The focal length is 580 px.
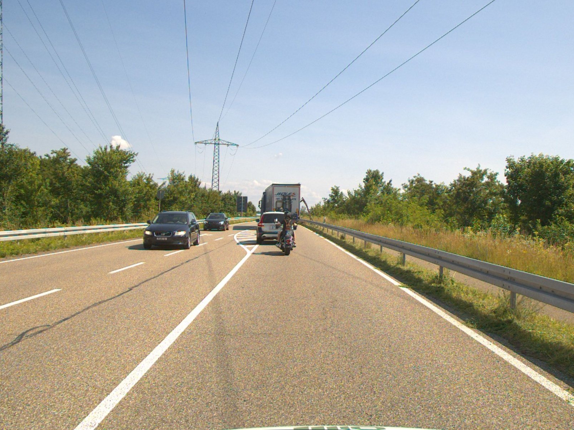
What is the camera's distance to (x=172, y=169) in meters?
68.1

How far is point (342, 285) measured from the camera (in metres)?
12.1

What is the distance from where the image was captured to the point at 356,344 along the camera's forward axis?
672 cm

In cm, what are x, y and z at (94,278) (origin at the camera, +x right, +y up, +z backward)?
(-433, -136, -1320)

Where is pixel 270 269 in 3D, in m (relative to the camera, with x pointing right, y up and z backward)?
(-0.43, -1.39, -15.42)

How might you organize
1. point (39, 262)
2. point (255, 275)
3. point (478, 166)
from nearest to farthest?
point (255, 275) → point (39, 262) → point (478, 166)

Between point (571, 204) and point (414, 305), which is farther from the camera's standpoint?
point (571, 204)

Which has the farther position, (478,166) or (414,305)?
(478,166)

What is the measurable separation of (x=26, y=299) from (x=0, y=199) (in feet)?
83.7

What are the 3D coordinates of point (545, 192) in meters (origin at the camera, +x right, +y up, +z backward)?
(15.22, 1.26, -33.61)

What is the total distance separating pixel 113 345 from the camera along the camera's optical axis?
6570 millimetres

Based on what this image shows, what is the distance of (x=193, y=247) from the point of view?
24427 mm

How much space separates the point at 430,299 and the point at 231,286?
4.00m

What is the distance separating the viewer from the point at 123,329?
7.52 m

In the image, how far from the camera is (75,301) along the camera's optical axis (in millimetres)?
9879

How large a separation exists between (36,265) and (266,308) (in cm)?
943

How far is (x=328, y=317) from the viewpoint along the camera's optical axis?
8359mm

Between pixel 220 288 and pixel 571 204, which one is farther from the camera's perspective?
pixel 571 204

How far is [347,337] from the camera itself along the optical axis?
7101 mm

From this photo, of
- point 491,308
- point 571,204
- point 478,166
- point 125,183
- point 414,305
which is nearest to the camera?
point 491,308

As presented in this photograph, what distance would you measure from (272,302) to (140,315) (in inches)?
92.4

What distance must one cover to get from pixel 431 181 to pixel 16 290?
56432mm

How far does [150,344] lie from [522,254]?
1236cm
